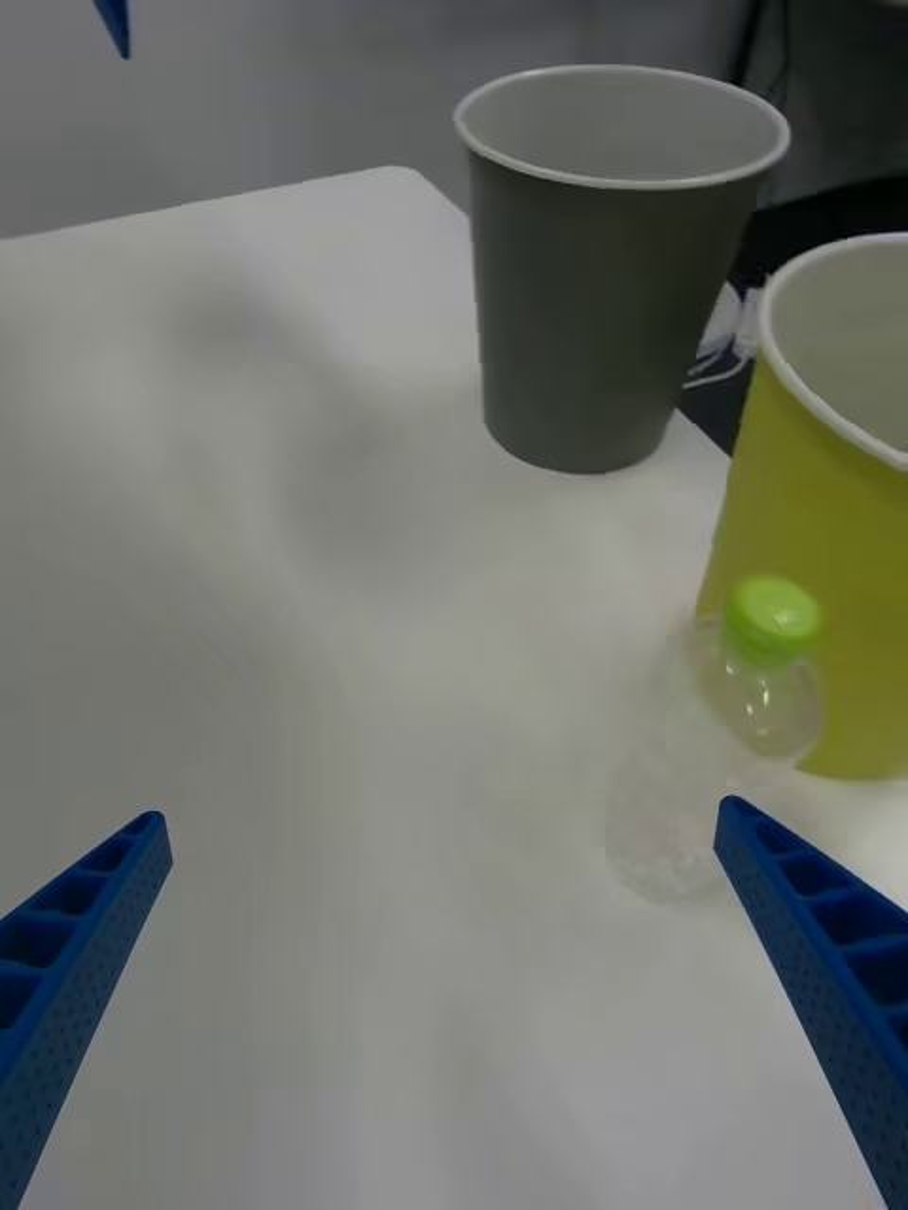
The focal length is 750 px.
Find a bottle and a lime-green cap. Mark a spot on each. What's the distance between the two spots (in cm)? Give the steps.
Bottle: at (742, 700), depth: about 25.7 cm
Lime-green cap: at (761, 619), depth: about 24.3 cm
Difference in the image plane: about 2.8 cm
Depth difference = 25.7 - 24.3 = 1.4 cm
Straight-line distance = sqrt(difference in the image plane^2 + depth difference^2) = sqrt(2.8^2 + 1.4^2) = 3.1 cm
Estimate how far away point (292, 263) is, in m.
0.83
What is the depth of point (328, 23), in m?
1.59
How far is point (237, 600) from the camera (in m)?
0.52
